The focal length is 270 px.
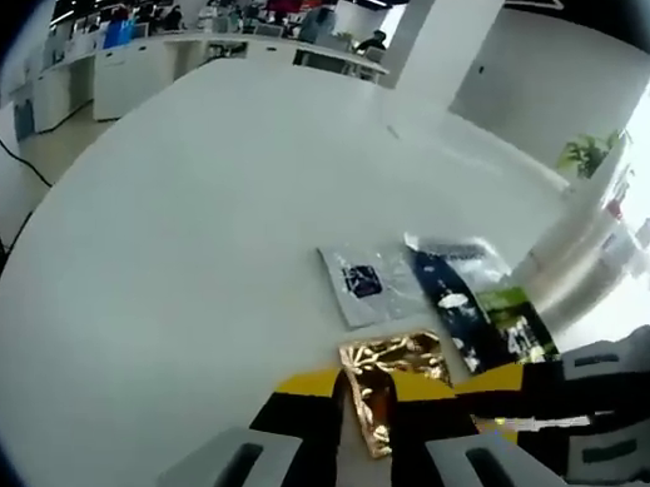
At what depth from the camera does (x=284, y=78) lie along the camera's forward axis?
0.56 meters

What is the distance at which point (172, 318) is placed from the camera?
121 millimetres

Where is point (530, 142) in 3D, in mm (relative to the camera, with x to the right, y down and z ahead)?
(1908, -1005, 1826)

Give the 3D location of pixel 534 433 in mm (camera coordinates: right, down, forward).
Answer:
(81, 79, 61)

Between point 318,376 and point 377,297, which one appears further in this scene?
point 377,297

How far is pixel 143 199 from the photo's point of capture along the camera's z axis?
6.85 inches

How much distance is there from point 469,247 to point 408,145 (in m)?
0.23

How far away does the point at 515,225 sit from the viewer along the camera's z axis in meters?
0.30

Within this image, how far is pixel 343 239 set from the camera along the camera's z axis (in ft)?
0.64

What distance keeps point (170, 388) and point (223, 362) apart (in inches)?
1.25

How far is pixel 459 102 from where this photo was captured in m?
2.67

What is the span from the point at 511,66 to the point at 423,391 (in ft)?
10.78

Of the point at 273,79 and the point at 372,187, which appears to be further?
the point at 273,79

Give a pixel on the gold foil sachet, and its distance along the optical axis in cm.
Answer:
(391, 362), 13.2 cm

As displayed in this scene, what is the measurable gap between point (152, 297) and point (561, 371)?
0.713 feet

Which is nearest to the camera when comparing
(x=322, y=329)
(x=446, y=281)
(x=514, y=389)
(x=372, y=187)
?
(x=514, y=389)

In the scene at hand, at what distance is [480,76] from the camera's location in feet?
7.51

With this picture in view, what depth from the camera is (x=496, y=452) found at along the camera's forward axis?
0.130 feet
